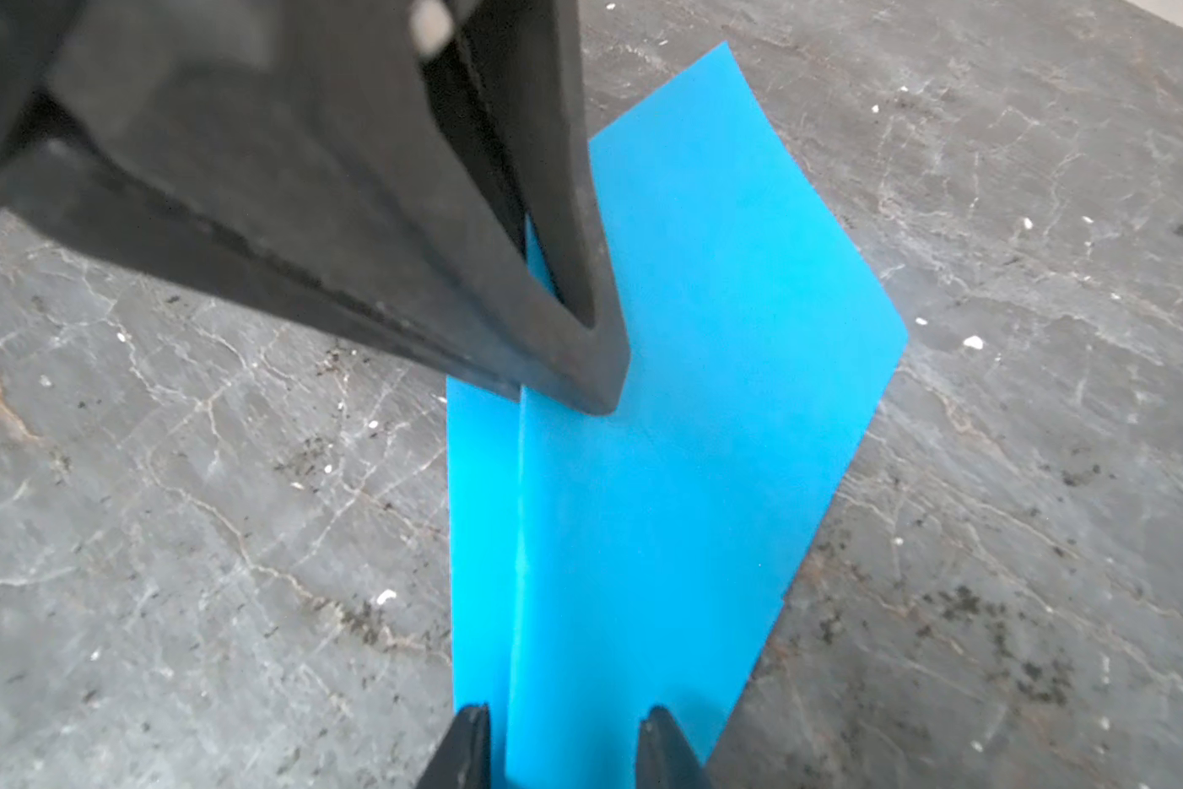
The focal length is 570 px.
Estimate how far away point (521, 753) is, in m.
0.090
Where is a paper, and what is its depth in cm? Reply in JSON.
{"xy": [648, 516], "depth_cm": 11.4}
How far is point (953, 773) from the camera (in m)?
0.117
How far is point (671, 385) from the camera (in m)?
0.127
